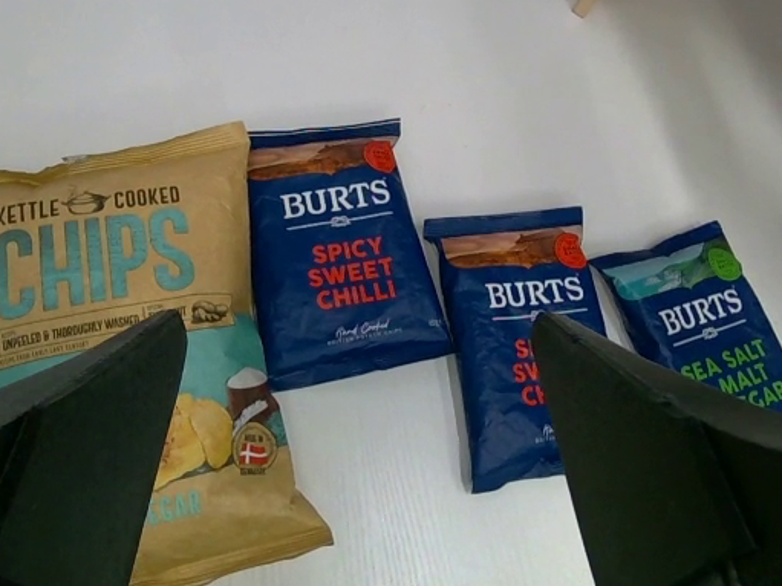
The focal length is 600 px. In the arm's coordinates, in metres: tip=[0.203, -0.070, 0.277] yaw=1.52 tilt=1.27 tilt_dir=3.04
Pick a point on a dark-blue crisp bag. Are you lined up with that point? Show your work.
Dark-blue crisp bag: pixel (343, 285)
Where the gripper would land if lowered straight down: (293, 438)
Error right in the image ≈ 0.027 m
Error up in the image ≈ 0.102 m
Image right, in the arm's axes = (cos(yaw), sin(yaw)) = (cos(1.52), sin(1.52)) = (0.051, 0.999)
Image up, in the arm's axes = (-sin(yaw), cos(yaw)) = (-0.999, 0.051)
Move = error right × image right + error up × image up = 0.027 × (0.051, 0.999) + 0.102 × (-0.999, 0.051) = (-0.101, 0.032) m
New position = tip + move = (0.203, -0.070) + (-0.101, 0.032) = (0.102, -0.038) m
Length of the move = √((-0.101)² + 0.032²) = 0.106 m
Lined up (within 0.02 m)? 0.106 ≥ 0.02, so no
